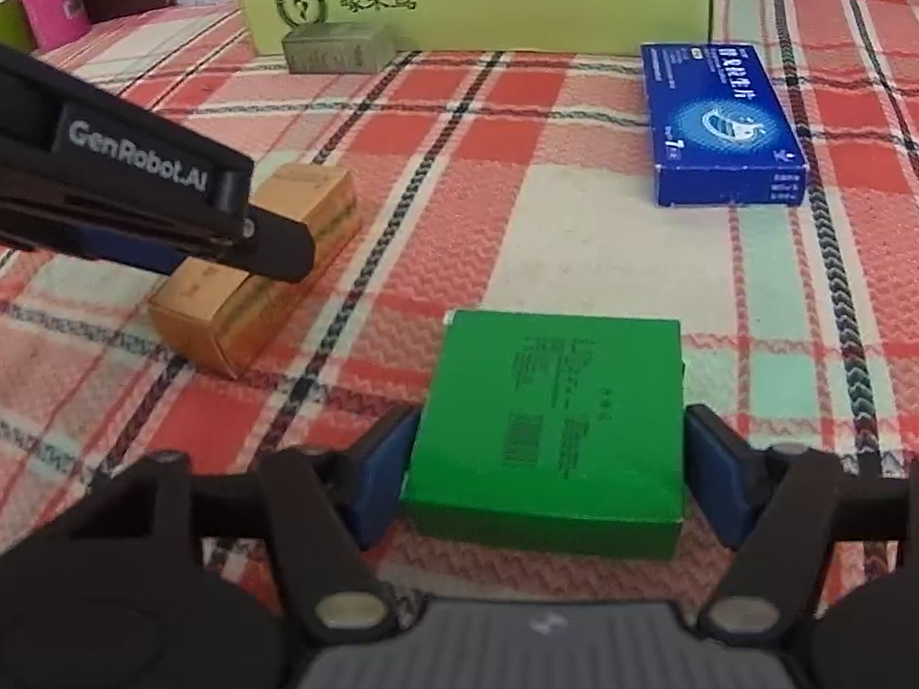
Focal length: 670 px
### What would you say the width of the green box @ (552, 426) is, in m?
0.051 meters

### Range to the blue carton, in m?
0.238 meters

